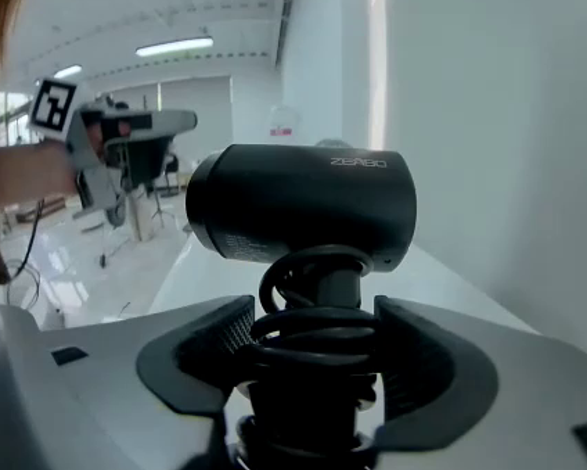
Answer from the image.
Question: Point to the black hair dryer. (Use 'can't see it' if it's out of view.)
Answer: (301, 200)

Question: Is the spot at pixel (291, 114) in excess of 360 cm from the lens? Yes or no?
Answer: No

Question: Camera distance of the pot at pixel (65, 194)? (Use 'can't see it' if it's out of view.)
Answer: can't see it

Question: Camera distance of the spot at pixel (342, 81)?
Answer: ~64.8 cm

